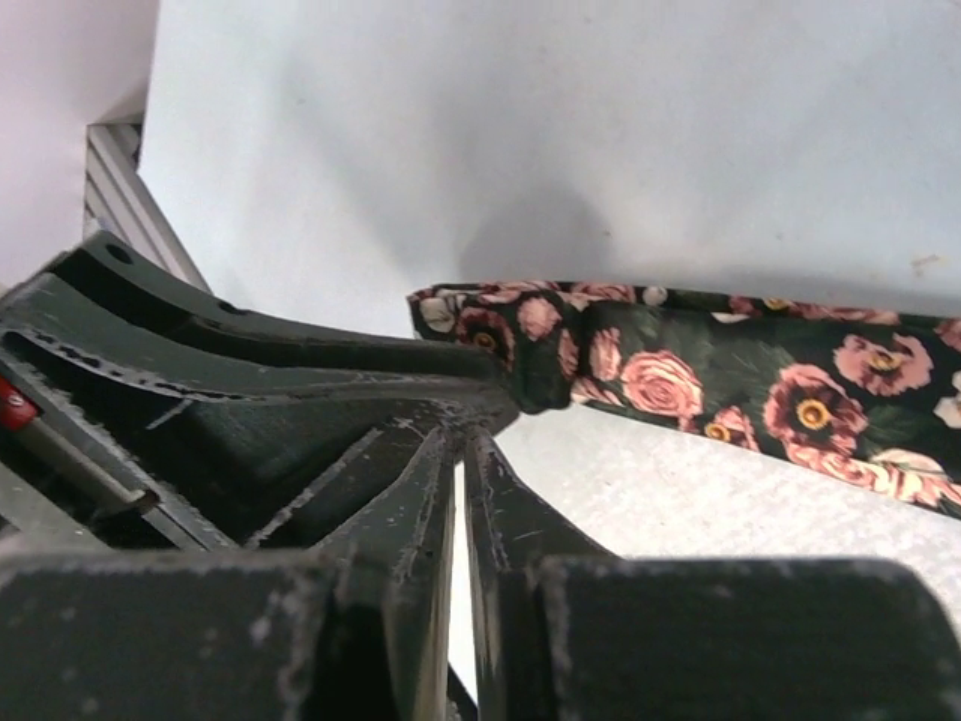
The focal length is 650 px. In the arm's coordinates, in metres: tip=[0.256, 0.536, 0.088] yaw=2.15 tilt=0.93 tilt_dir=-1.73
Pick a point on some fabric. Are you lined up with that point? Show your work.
Fabric: at (930, 409)
Going straight down, the gripper lands at: (608, 374)
Error right in the picture ≈ 0.077 m
Error up in the picture ≈ 0.010 m (as if seen from straight overhead; perspective puts the point's pixel below the landing spot)
Picture right, in the arm's axes = (cos(yaw), sin(yaw)) = (cos(2.15), sin(2.15)) = (-0.547, 0.837)
Picture up, in the arm's axes = (-sin(yaw), cos(yaw)) = (-0.837, -0.547)
Move = error right × picture right + error up × picture up = 0.077 × (-0.547, 0.837) + 0.010 × (-0.837, -0.547) = (-0.050, 0.059) m
Target = tip + move = (0.256, 0.536) + (-0.050, 0.059) = (0.206, 0.595) m
Length of the move = √((-0.050)² + 0.059²) = 0.077 m
Lined up (within 0.02 m)? 0.077 ≥ 0.02, so no
